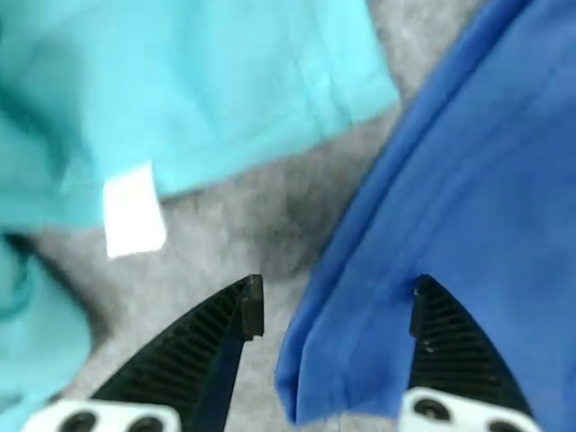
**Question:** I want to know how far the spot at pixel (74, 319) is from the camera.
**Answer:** About 4.8 inches.

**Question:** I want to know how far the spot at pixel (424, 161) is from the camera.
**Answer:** About 4.0 inches.

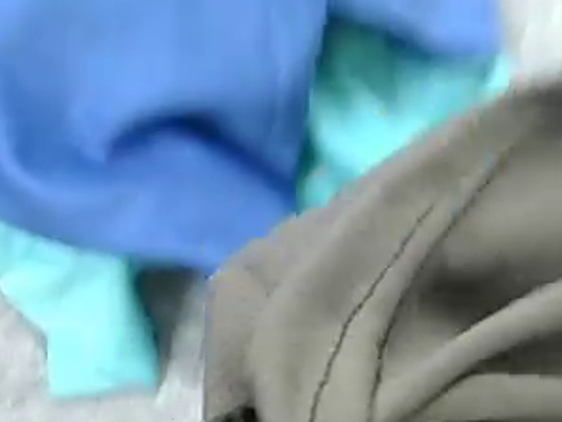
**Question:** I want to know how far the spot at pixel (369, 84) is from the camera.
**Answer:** About 11.9 inches.

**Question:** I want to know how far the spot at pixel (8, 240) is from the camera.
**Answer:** About 11.1 inches.

